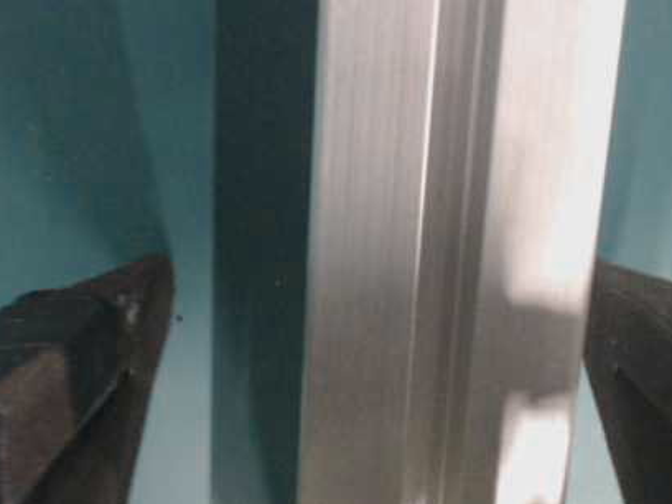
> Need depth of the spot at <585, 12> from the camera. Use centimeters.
10.7
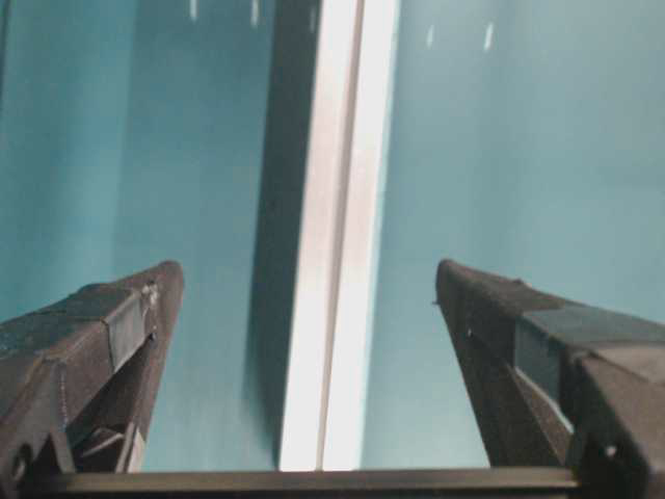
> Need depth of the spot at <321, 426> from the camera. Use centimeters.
32.2
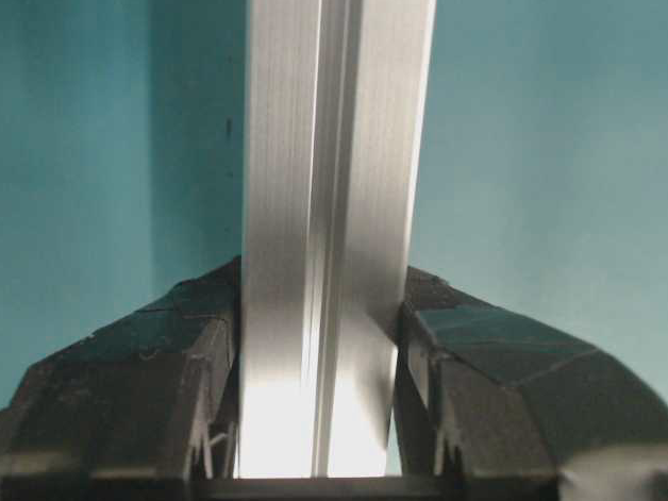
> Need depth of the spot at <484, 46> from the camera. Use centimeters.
20.2
